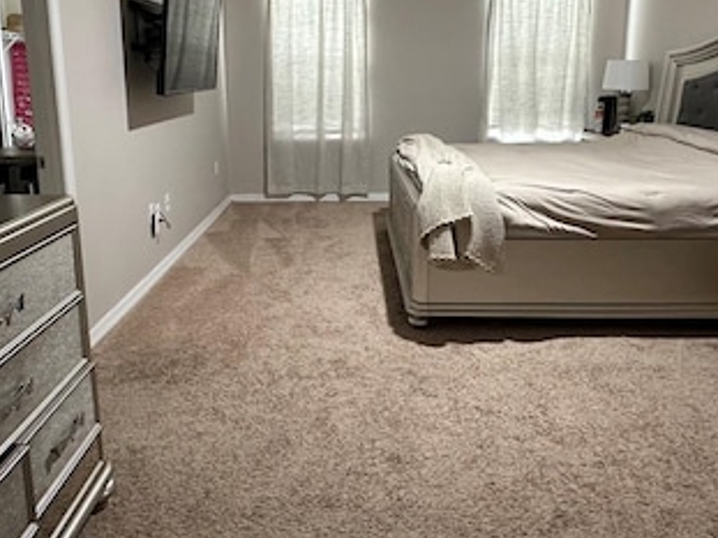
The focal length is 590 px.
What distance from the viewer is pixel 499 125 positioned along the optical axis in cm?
516

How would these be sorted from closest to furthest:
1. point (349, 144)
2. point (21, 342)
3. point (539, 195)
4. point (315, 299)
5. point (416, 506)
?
point (21, 342) < point (416, 506) < point (539, 195) < point (315, 299) < point (349, 144)

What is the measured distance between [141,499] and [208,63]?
117 inches

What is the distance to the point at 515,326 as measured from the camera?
9.32ft

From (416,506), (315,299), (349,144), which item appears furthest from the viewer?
(349,144)

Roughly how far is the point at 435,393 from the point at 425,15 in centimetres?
374

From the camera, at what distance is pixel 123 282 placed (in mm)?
2896

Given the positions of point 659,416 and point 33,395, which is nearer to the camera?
point 33,395

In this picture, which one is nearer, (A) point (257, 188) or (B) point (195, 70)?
(B) point (195, 70)

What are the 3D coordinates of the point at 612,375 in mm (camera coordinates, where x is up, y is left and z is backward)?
(-379, -963, -2412)

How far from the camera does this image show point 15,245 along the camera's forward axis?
1.18 m

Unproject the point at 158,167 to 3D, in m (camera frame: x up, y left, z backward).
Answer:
(0.62, 1.21, -3.40)

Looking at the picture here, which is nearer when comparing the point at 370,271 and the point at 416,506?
the point at 416,506

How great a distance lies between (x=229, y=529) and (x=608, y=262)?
190 centimetres

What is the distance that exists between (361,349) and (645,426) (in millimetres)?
1065

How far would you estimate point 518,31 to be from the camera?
4.87m

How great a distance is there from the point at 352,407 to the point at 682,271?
62.9 inches

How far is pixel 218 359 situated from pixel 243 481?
2.52 feet

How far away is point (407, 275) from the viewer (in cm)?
289

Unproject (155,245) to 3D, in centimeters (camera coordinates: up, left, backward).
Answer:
(16, 119, -336)

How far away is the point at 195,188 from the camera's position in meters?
4.22

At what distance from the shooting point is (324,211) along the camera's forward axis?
4.99m

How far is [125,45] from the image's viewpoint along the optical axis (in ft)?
9.28
